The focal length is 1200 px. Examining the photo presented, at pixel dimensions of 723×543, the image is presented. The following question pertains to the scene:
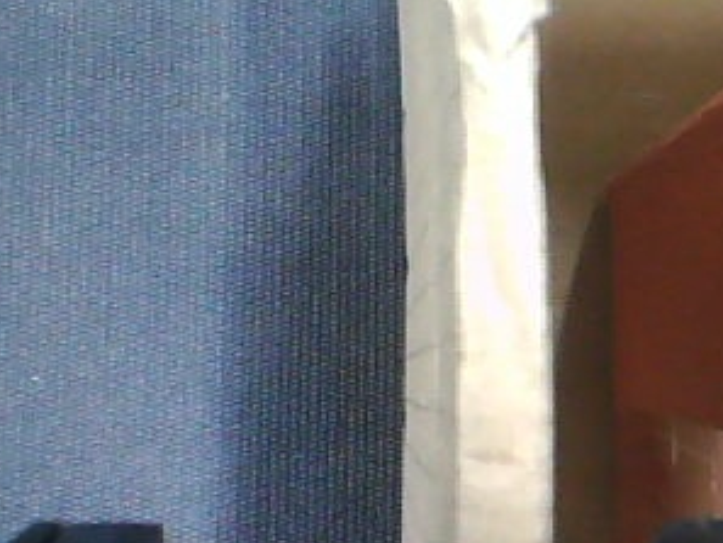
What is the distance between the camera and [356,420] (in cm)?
30.1

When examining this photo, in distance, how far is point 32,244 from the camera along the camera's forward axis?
1.011 feet

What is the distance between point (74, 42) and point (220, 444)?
0.363 ft

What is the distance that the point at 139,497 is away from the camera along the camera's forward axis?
0.988 feet

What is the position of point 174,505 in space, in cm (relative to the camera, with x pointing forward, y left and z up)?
(30.1, 4.6, -5.8)

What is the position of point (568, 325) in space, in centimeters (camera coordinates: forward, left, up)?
(29.7, -5.2, -1.3)

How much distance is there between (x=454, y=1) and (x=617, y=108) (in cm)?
20.3

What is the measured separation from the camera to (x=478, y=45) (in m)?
0.111

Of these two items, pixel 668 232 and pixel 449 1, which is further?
pixel 668 232

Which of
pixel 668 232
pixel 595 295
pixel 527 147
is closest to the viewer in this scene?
pixel 527 147

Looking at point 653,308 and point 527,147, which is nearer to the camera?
point 527,147

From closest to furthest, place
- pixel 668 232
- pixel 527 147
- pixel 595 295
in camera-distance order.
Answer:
pixel 527 147, pixel 668 232, pixel 595 295

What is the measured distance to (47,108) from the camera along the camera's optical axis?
1.023 ft

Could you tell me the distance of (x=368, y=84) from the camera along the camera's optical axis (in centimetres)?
31.2

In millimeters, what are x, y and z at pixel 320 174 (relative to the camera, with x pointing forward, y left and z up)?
(309, 11, 25)

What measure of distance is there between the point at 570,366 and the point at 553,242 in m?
0.032

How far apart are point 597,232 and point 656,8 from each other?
2.39 inches

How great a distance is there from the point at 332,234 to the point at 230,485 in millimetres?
68

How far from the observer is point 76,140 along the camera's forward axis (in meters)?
0.311

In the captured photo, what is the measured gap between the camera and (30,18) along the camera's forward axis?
0.315 metres

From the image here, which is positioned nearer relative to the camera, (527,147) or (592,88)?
(527,147)

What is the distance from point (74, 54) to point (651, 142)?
0.495 ft

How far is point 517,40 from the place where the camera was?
111 millimetres
